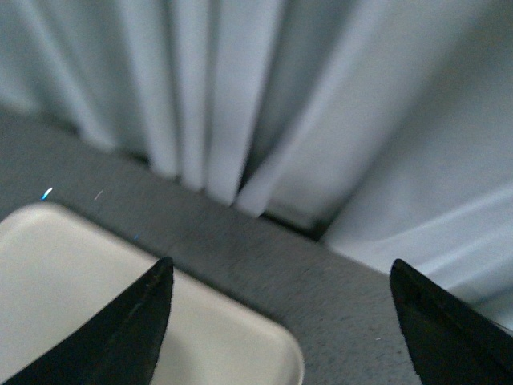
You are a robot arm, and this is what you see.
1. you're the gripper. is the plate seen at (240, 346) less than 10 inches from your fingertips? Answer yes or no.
yes
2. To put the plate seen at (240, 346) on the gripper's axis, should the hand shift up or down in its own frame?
down
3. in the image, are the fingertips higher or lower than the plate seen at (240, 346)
higher
